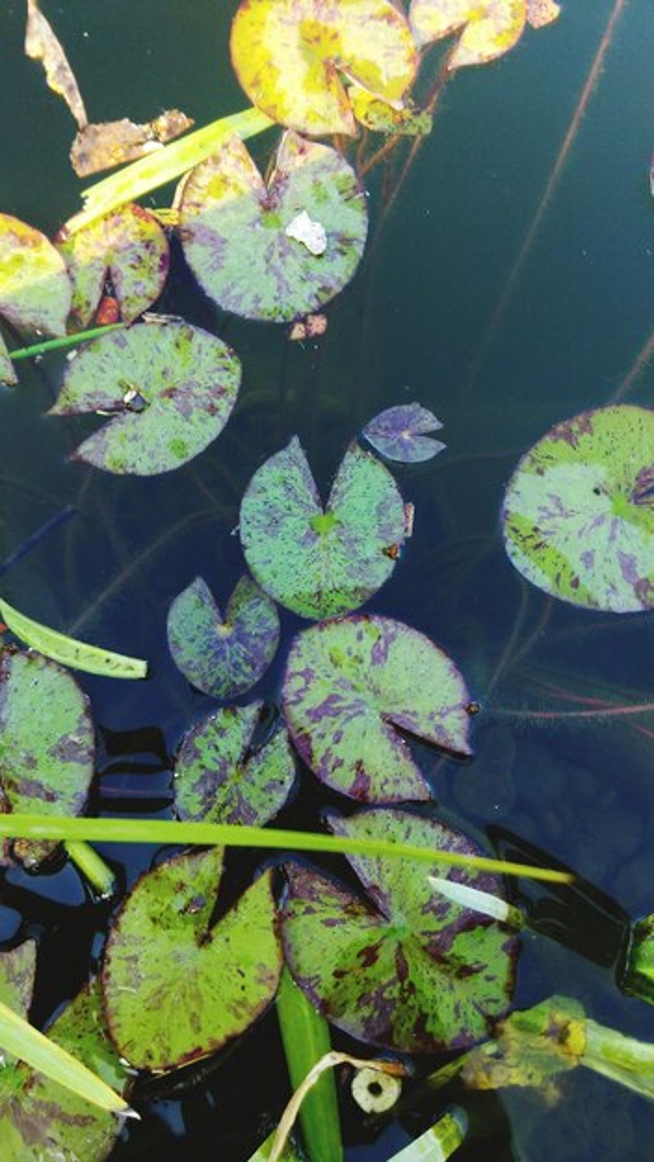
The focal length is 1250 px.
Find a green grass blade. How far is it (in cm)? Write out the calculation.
Position in the image: (164, 166)
Edge pixels: (65, 225), (264, 114)
Size in pixels = sqrt((264 - 65)**2 + (225 - 114)**2) = 228 px
Actual size ~ 15.0 cm
Distance = focal length * actual size / size in pixels = 1250 * 15.0 / 228 = 82.2 cm
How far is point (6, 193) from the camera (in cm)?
83.3
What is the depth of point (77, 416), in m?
0.79
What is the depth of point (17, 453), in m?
0.79
